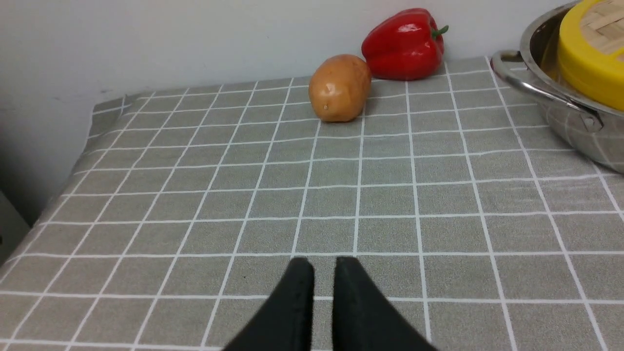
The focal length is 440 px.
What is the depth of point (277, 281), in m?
0.309
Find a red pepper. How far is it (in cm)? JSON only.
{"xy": [403, 44], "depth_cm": 47.7}
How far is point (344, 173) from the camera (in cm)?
39.2
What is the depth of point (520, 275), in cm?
28.7
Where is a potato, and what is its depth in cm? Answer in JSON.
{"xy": [340, 87], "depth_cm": 42.8}
